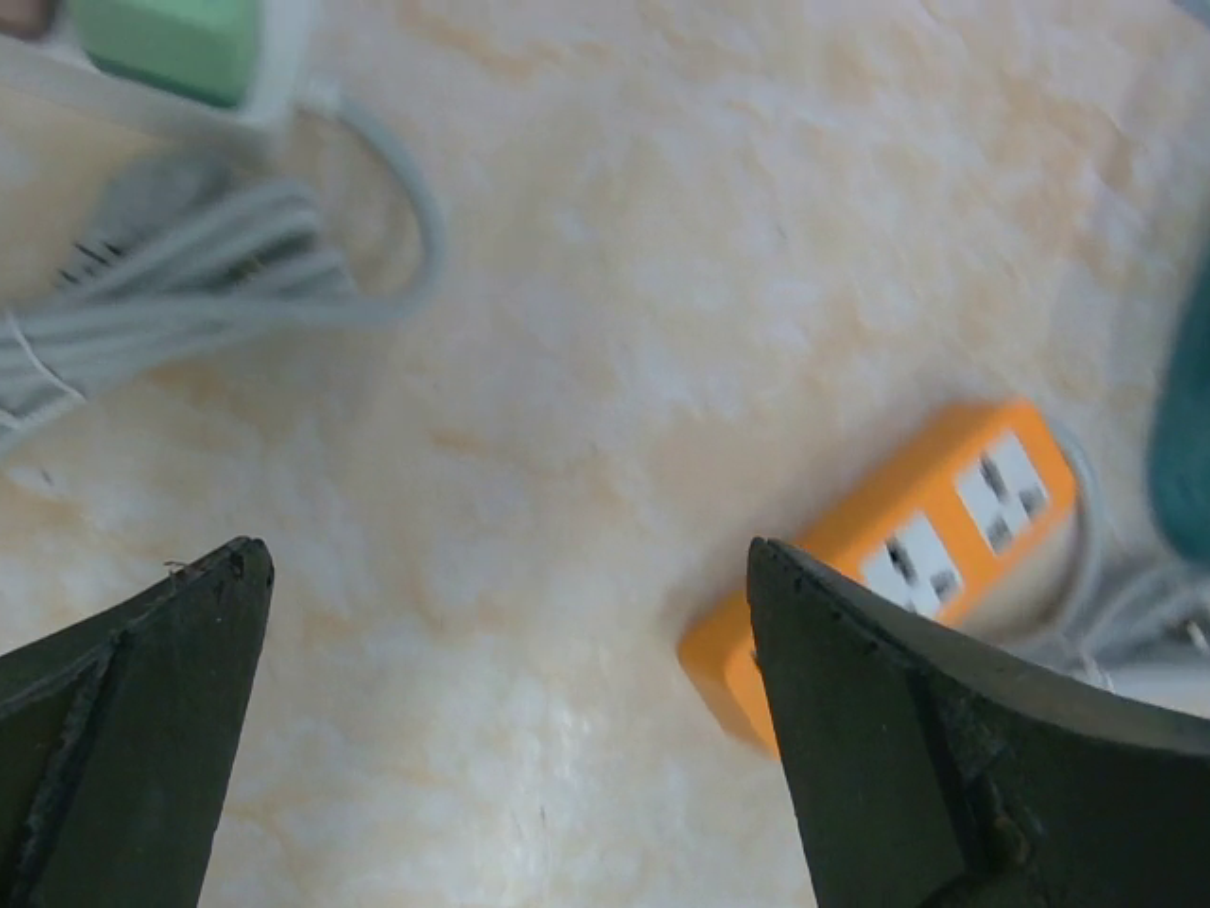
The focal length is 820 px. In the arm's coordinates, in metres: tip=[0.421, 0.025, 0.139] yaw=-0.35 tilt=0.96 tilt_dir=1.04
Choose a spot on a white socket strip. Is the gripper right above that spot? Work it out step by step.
White socket strip: pixel (282, 69)
Where the gripper would land: (412, 539)
Gap right in the picture: about -0.044 m
Gap up in the picture: about 0.133 m
Picture right, in the arm's axes = (cos(yaw), sin(yaw)) = (cos(-0.35), sin(-0.35)) = (0.939, -0.343)
Picture up, in the arm's axes = (-sin(yaw), cos(yaw)) = (0.343, 0.939)
Move = gap right * picture right + gap up * picture up = -0.044 * (0.939, -0.343) + 0.133 * (0.343, 0.939) = (0.004, 0.140) m
Target = tip + move = (0.421, 0.025) + (0.004, 0.140) = (0.425, 0.165) m
Distance to move = sqrt(0.004^2 + 0.140^2) = 0.140 m
Lined up (within 0.02 m)? 0.140 >= 0.02, so no
